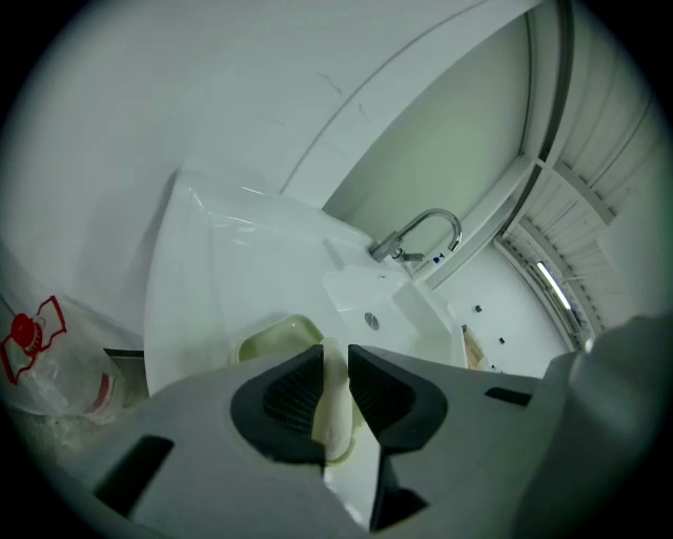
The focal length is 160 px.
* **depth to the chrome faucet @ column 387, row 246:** 0.499 m
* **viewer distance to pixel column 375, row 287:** 0.549 m
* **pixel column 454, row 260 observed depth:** 2.411 m
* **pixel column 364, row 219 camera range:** 0.665 m
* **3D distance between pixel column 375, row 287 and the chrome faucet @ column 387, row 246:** 0.150 m
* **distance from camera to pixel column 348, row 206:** 0.568 m
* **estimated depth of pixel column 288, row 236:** 0.292 m
